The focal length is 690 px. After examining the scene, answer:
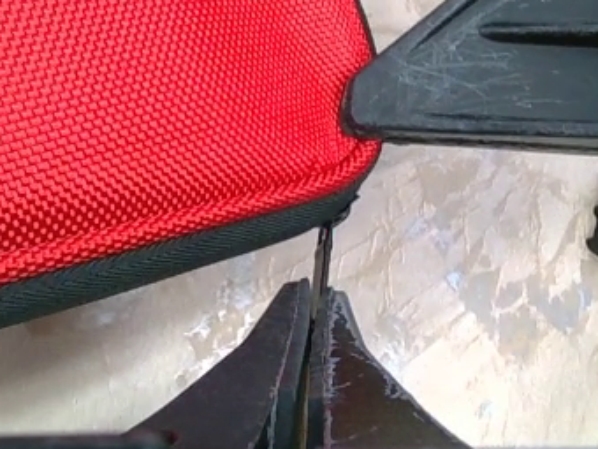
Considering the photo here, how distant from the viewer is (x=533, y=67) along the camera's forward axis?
14.8 centimetres

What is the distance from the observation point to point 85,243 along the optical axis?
0.115m

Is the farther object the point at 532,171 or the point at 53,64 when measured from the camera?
the point at 532,171

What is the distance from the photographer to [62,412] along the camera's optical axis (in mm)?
198

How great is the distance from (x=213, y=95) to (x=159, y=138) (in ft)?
0.048

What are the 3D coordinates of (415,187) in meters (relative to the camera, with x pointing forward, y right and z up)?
(0.285, 0.049, 0.016)

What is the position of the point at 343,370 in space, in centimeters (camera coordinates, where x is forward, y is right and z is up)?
(9.9, 0.7, -2.1)

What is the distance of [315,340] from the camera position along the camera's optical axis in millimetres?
114

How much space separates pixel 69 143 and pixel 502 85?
0.092 metres

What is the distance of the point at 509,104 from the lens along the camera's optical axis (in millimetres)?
149

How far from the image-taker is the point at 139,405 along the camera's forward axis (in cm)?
20.9

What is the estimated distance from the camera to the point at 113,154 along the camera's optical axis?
4.64 inches

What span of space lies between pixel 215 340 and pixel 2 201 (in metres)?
0.126

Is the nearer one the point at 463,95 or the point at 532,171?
the point at 463,95

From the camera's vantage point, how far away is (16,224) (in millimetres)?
109

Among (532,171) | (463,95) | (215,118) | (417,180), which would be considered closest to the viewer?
(215,118)

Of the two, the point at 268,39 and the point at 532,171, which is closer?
the point at 268,39

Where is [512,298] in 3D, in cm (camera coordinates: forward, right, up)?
(29.8, 9.5, -3.3)

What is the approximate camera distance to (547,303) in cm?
30.9

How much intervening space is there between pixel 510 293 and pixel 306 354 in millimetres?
212

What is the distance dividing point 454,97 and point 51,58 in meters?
0.084

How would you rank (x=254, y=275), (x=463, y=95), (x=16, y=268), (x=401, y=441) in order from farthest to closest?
(x=254, y=275) > (x=463, y=95) > (x=16, y=268) > (x=401, y=441)

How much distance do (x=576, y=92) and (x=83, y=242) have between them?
0.107m
